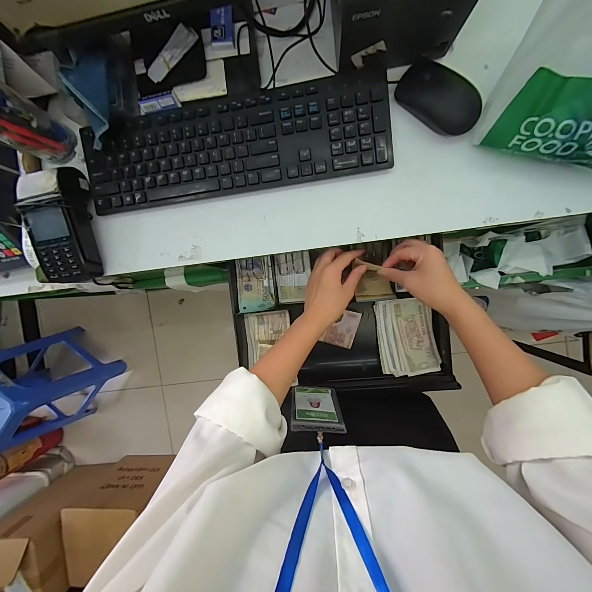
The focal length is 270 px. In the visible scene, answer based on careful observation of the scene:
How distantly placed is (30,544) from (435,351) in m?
1.619

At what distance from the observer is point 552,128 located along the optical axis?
0.299 metres

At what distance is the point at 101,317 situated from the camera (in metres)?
1.357

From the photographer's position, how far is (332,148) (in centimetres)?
36.2

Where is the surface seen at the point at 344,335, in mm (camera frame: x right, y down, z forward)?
(87, 70, 485)

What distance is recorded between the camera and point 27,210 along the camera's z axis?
14.85 inches

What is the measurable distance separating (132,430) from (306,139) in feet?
6.036

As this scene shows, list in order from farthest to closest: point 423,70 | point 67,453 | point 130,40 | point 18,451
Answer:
1. point 67,453
2. point 18,451
3. point 130,40
4. point 423,70

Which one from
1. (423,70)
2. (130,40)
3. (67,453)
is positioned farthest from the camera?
(67,453)

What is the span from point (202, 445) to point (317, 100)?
0.430 metres

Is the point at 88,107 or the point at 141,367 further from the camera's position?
the point at 141,367

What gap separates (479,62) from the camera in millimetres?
358

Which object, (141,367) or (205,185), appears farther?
(141,367)

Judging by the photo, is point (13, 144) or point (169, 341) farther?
point (169, 341)

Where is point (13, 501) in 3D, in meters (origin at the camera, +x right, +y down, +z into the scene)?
(-1.272, 0.922, 1.217)

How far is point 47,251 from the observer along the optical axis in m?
0.389

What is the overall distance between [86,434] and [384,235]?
186.4cm

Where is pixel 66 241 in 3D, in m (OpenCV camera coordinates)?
(-0.322, -0.077, 0.380)

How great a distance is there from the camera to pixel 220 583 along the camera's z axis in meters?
0.166

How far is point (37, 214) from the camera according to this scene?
1.239 feet

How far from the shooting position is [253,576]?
17.4 centimetres

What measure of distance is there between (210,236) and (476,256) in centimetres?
49.5

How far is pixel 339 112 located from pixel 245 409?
0.383 metres
